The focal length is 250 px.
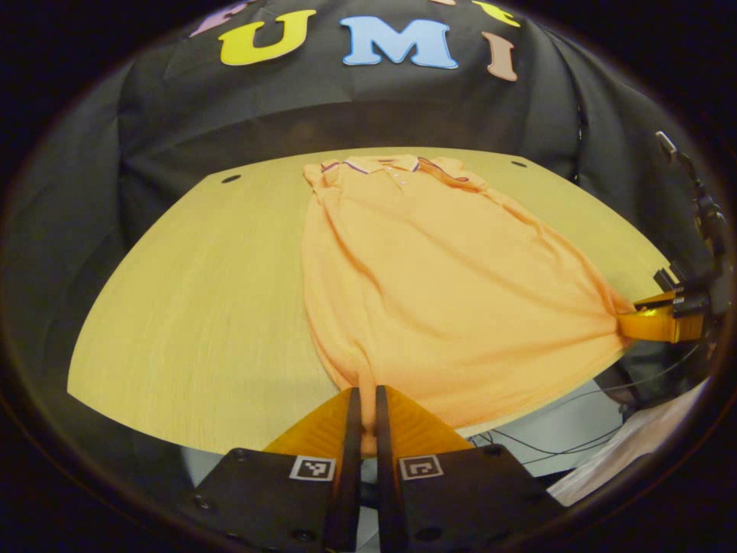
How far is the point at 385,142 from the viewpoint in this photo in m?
0.696

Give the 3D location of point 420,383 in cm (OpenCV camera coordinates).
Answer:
(3.6, 8.4, 15.3)

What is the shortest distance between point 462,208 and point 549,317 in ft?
0.740

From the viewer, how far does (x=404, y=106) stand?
0.603 meters

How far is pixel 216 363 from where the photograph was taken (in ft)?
0.545

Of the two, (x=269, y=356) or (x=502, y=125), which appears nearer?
(x=269, y=356)

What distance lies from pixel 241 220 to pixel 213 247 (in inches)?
3.23

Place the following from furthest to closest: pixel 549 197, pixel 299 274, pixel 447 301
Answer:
1. pixel 549 197
2. pixel 299 274
3. pixel 447 301

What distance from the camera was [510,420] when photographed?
12.1 cm

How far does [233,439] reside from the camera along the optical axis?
0.117 m

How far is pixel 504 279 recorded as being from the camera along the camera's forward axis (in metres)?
0.223

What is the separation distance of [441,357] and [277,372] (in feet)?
0.405

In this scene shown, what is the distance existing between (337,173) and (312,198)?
0.093 meters

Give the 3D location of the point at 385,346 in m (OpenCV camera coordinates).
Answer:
(0.013, 0.059, 0.178)

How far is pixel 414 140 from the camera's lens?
698 mm

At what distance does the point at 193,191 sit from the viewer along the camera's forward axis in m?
0.524

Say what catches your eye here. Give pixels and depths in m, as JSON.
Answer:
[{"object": "wooden table", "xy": [206, 308], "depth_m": 0.213}, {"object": "orange polo shirt", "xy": [429, 283], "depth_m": 0.226}]

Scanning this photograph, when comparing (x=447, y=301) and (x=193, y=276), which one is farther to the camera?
(x=193, y=276)
